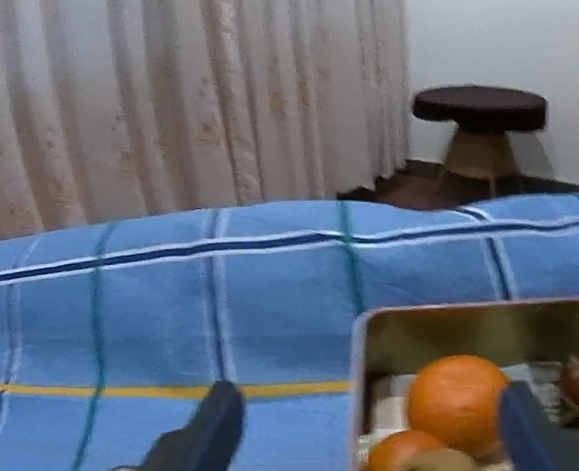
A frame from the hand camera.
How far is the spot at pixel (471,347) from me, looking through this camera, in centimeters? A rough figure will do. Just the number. 20
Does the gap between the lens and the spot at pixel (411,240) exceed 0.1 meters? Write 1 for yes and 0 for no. 1
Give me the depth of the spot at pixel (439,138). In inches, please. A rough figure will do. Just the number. 93
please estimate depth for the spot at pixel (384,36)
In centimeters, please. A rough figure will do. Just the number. 206
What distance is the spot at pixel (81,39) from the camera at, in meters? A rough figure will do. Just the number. 0.97
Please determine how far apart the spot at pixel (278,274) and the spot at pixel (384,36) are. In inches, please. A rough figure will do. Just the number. 84
